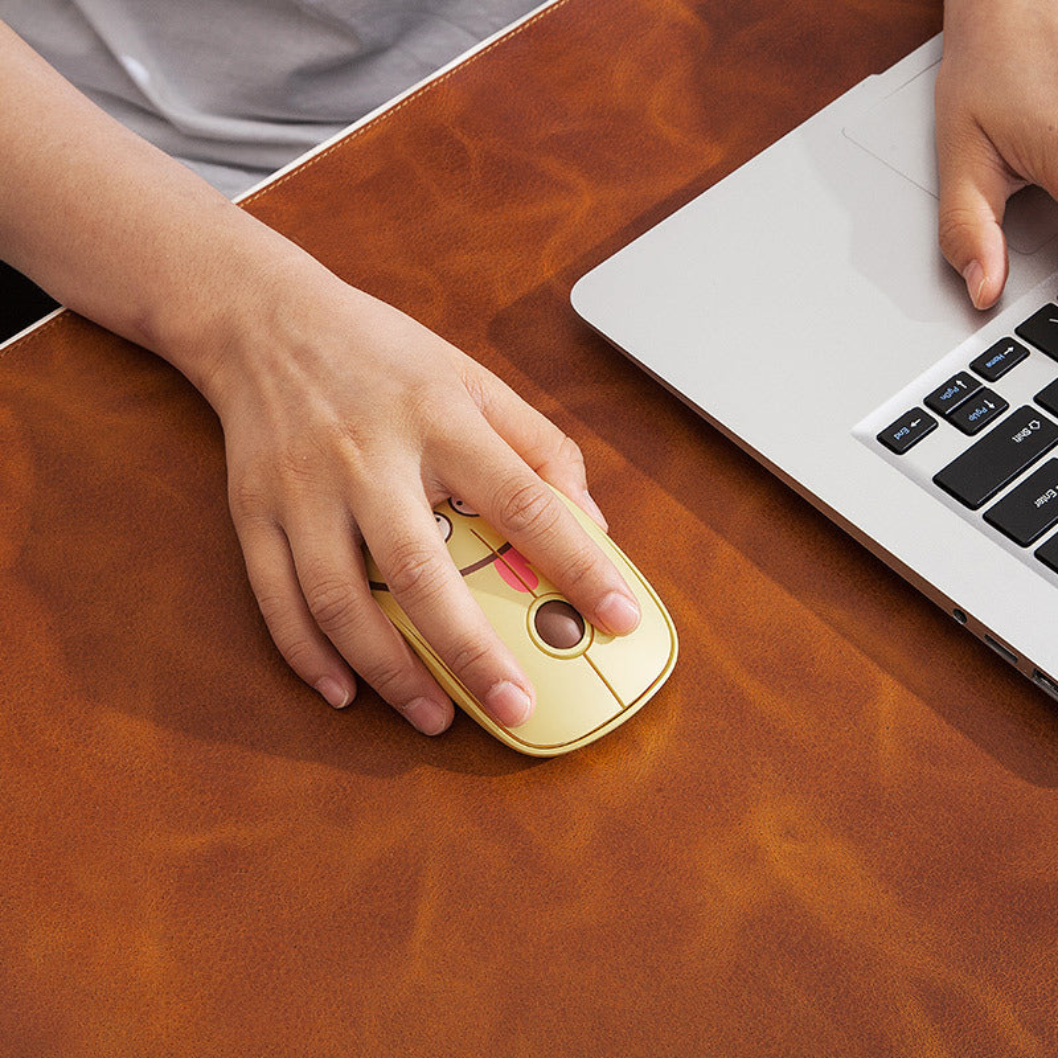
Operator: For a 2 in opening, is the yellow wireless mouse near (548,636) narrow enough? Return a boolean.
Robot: false
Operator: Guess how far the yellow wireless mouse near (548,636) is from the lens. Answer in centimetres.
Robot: 52.8 cm from the camera.
